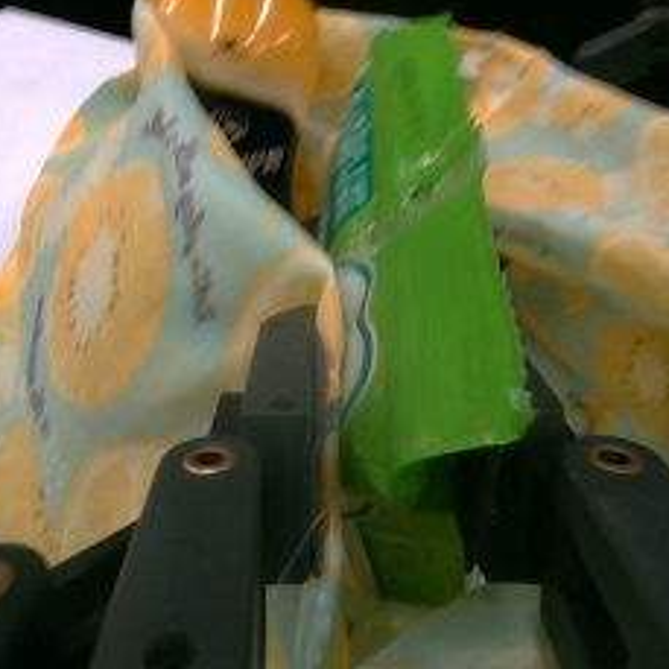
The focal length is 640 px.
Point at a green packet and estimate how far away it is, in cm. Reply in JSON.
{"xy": [436, 401], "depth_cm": 8.0}
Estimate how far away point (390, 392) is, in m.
0.09
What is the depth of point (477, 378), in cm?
8.1
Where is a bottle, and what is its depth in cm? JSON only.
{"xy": [235, 10], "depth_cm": 20.0}
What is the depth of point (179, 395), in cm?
11.9
